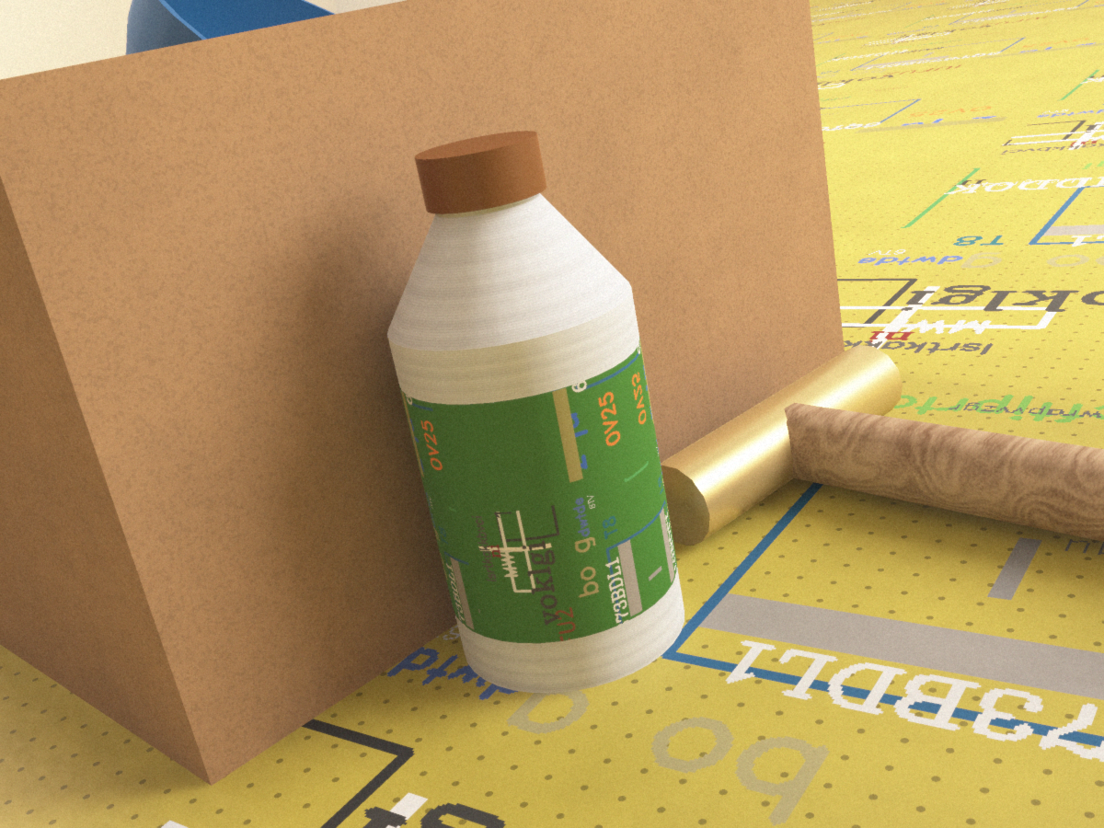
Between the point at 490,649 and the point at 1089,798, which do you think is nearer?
the point at 1089,798

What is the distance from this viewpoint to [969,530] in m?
0.339

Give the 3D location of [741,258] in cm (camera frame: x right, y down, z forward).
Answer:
(6.8, -5.6, 42.0)

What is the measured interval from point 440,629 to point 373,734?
0.152 ft

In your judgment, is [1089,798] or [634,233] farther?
[634,233]

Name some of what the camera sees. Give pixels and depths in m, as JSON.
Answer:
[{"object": "bottle", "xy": [533, 430], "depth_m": 0.275}]

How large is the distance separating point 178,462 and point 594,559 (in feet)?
0.333

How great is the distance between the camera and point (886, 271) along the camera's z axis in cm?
59.4

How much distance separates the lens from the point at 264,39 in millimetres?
276

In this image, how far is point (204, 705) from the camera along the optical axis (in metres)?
0.286

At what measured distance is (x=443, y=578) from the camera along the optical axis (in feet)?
1.105

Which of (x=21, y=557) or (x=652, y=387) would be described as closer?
(x=21, y=557)

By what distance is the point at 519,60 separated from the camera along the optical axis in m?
0.333

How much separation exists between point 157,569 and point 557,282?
4.50 inches

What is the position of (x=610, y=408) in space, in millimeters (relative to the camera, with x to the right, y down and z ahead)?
(14, -1, 281)

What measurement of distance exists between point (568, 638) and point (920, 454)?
0.123m

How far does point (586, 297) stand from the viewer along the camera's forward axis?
0.903 feet

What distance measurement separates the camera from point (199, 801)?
28.5 centimetres
